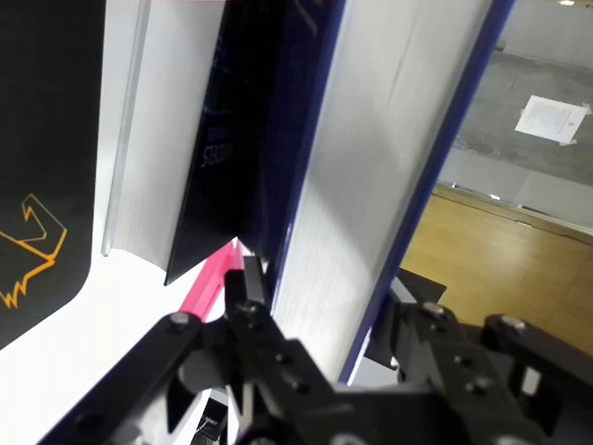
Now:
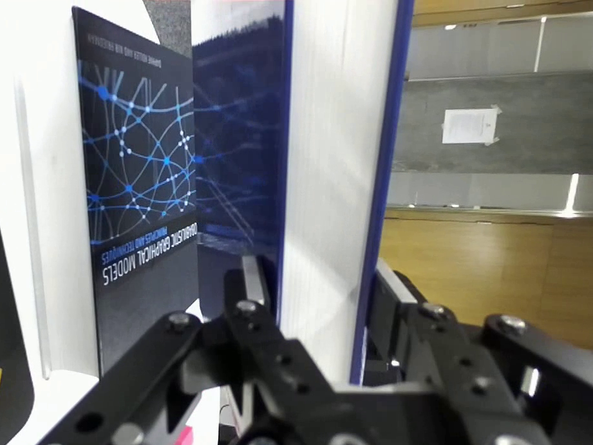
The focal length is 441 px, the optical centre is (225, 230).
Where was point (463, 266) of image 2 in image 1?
[485, 261]
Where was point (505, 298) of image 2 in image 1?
[514, 302]
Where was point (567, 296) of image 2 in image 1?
[578, 318]
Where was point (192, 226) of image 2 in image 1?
hidden
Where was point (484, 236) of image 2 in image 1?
[518, 236]
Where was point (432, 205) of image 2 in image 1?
[477, 191]
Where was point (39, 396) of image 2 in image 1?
[92, 272]
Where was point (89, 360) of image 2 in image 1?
[158, 250]
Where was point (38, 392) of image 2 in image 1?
[93, 267]
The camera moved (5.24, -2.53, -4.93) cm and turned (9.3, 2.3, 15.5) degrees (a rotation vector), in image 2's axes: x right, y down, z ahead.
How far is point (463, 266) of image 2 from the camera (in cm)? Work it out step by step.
In image 1: (485, 261)
Lens distortion: small
With the camera's turn undone = (485, 261) rotated by (-9.3, -2.3, -15.5) degrees = (473, 264)
Disparity in x = 473 - 463 = 10 px
Pixels from centre = 473 - 225 = 248 px
Depth = (focal length × move right - pixels from centre × move ahead) / disparity = (441 × 5.24 - 248 × (-4.93)) / 10 = (2310.84 - (-1222.64)) / 10 = 3533.48 / 10 = 353.3 cm
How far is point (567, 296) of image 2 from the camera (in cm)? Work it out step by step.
In image 1: (578, 318)
Lens distortion: small
With the camera's turn undone = (578, 318) rotated by (-9.3, -2.3, -15.5) degrees = (579, 293)
Disparity in x = 579 - 567 = 12 px
Pixels from centre = 579 - 225 = 354 px
Depth = (focal length × move right - pixels from centre × move ahead) / disparity = (441 × 5.24 - 354 × (-4.93)) / 12 = (2310.84 - (-1745.22)) / 12 = 4056.06 / 12 = 338.0 cm
